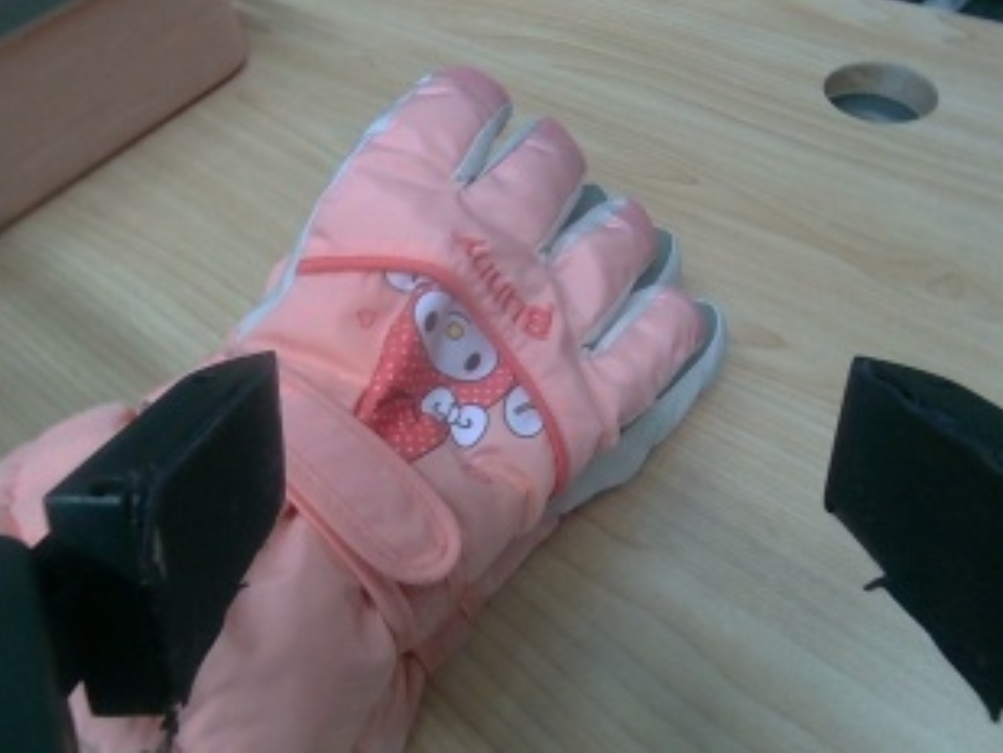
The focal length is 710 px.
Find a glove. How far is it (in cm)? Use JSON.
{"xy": [475, 319], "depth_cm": 17.1}
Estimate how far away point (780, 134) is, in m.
0.32
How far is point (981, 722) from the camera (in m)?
0.18
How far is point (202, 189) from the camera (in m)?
0.34
